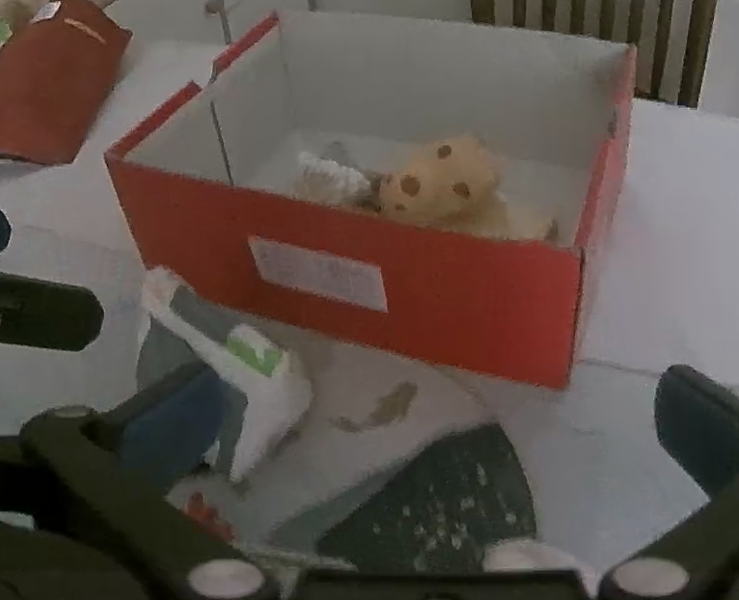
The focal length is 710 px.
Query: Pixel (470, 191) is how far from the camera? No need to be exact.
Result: 42 centimeters.
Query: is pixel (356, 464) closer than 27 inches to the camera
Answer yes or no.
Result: Yes.
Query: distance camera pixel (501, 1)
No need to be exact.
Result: 121 centimeters.
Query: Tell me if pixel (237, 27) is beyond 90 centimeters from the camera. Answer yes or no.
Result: Yes.
